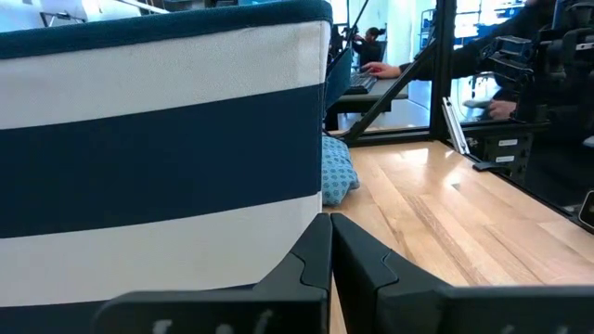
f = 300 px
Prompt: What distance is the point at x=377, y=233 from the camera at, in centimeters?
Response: 41.2 centimeters

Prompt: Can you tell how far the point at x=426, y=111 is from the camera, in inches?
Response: 33.4 inches

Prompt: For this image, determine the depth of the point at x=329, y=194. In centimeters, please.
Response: 48.0 centimeters

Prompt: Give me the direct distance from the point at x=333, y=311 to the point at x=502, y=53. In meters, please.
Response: 0.803 meters

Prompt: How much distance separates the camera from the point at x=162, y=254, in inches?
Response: 7.6 inches

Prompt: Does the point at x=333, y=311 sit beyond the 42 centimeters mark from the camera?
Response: no

